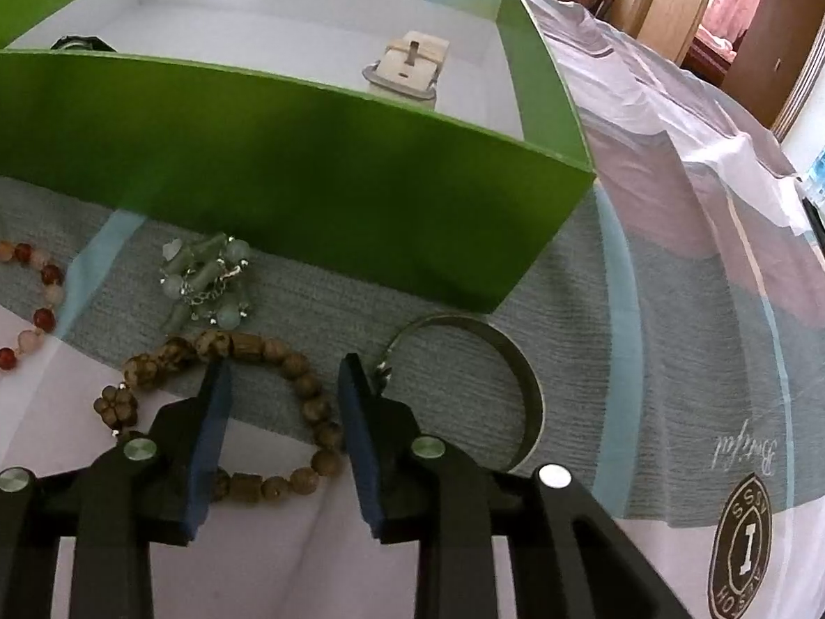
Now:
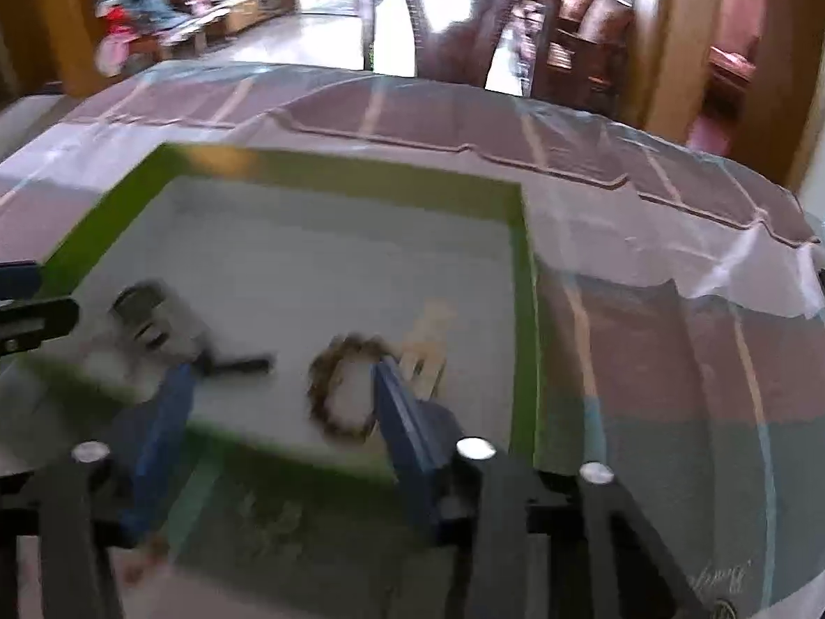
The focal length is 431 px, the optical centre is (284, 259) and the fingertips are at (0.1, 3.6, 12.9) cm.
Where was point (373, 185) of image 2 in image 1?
out of view
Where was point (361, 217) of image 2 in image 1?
[336, 4]
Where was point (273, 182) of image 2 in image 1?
out of view
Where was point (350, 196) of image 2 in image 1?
out of view
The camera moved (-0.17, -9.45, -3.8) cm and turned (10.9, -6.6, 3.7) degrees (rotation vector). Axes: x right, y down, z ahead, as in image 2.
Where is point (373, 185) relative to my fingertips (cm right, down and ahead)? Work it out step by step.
Match in image 1: out of view, so can't triangulate
Estimated depth ≈ 29.3 cm
Right of the camera ≈ 6.2 cm
Down from the camera ≈ -5.1 cm
From the fingertips = (right, down, depth) - fingertips = (6.2, -5.1, 29.3) - (0.1, 3.6, 12.9) = (6.1, -8.7, 16.4) cm
Would the fingertips close on that exact spot? no
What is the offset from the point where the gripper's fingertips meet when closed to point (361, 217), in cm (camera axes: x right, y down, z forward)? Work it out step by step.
Match in image 1: (336, 4)
Lens distortion: too large to triangulate
Estimated depth ≈ 31.2 cm
Right of the camera = (x - centre x) · depth / focal length = (361 - 284) · 31.2 / 431 = 5.6 cm
Down from the camera = (y - centre y) · depth / focal length = (217 - 259) · 31.2 / 431 = -3.0 cm
From the fingertips = (right, down, depth) - fingertips = (5.6, -3.0, 31.2) - (0.1, 3.6, 12.9) = (5.5, -6.6, 18.3) cm
Would the fingertips close on that exact spot? no
